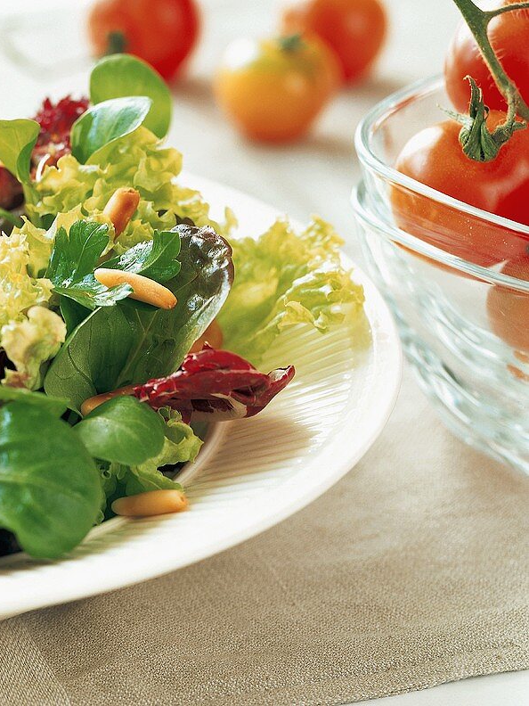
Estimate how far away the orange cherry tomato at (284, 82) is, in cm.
74.9
